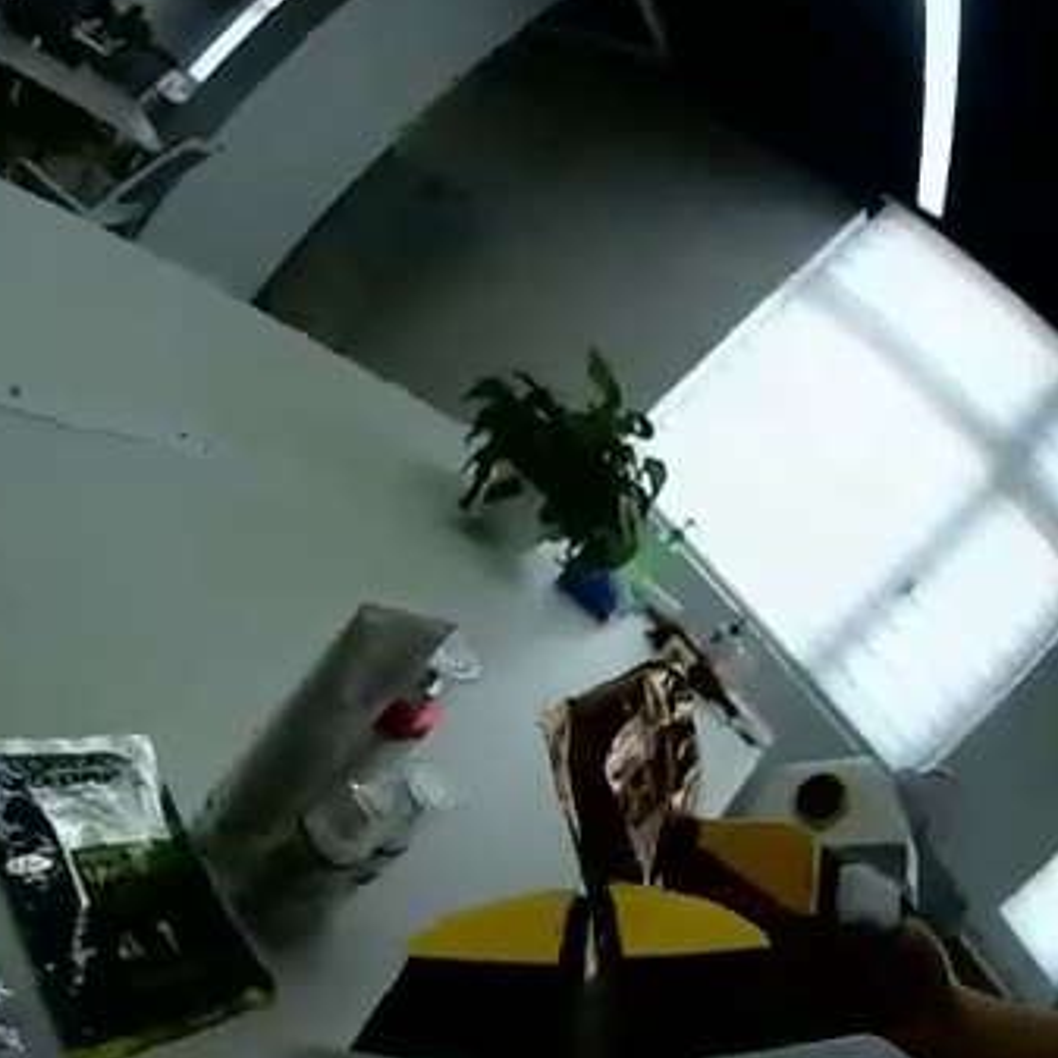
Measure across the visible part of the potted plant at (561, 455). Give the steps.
Real size ≈ 37.5 cm
Edges: (474, 384), (644, 523)
Size in pixels = sqrt((644 - 474)^2 + (523 - 384)^2) = 220 px
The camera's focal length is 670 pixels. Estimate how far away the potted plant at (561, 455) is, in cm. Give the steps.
Distance from the camera = focal length * real size / size in pixels = 670 * 37.5 / 220 = 114.2 cm
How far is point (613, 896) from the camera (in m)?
0.104
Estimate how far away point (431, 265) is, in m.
3.015
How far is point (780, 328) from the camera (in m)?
2.524
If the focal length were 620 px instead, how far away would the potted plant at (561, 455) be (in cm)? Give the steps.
Distance from the camera = focal length * real size / size in pixels = 620 * 37.5 / 220 = 105.7 cm
